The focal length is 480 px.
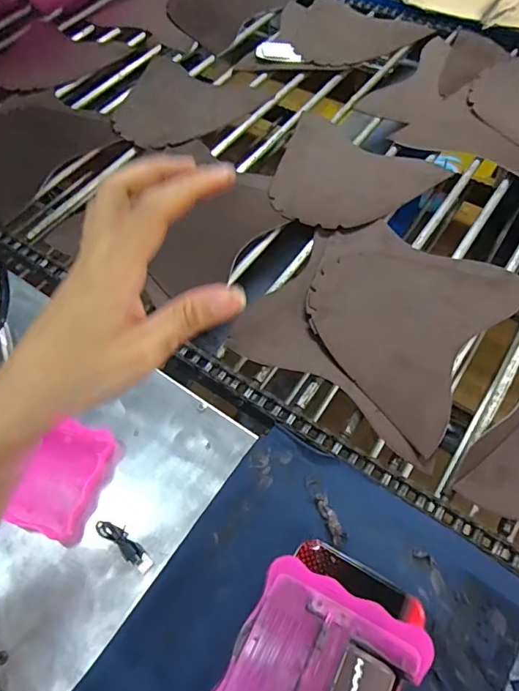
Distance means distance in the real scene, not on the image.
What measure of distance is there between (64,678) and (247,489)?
0.697ft

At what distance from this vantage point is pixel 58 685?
15.52 inches

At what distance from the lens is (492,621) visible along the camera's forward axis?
39.9 centimetres

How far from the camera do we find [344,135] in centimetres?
75.5

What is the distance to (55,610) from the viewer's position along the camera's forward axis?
16.71 inches

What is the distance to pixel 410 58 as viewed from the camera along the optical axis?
0.842m

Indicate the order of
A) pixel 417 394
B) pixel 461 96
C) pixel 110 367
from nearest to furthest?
pixel 110 367, pixel 417 394, pixel 461 96

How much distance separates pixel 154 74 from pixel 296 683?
35.74 inches

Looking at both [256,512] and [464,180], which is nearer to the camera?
[256,512]

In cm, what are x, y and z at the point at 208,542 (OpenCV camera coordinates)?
(-4.7, 17.9, 43.8)

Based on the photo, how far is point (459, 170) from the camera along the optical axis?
2.329 ft

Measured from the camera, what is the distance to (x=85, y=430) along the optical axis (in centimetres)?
49.0

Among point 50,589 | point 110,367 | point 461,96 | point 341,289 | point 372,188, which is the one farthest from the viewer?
point 461,96

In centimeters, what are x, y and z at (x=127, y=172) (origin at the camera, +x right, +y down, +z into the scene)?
(-6.5, -8.6, 23.7)

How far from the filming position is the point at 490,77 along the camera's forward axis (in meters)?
0.786

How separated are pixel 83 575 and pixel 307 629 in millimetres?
241

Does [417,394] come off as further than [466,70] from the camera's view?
No

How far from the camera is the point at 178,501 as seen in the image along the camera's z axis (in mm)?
466

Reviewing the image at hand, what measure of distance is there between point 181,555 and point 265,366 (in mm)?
218

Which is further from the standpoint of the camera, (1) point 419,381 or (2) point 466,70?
(2) point 466,70

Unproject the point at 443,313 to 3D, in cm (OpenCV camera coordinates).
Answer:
(21.7, -3.8, 56.7)

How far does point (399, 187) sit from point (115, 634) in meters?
0.643

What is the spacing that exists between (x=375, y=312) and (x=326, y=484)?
220 mm
